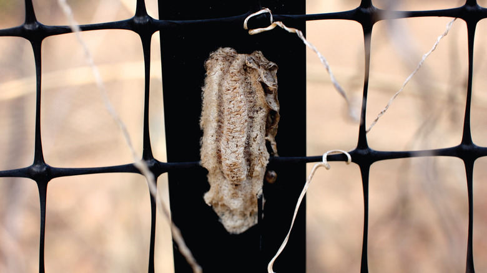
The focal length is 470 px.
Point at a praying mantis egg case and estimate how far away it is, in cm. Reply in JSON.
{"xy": [237, 133], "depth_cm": 17.1}
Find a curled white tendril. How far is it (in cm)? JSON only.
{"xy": [307, 43], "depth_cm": 16.0}
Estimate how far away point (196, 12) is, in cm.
16.6
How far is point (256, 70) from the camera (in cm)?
16.7
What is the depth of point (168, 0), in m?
0.17
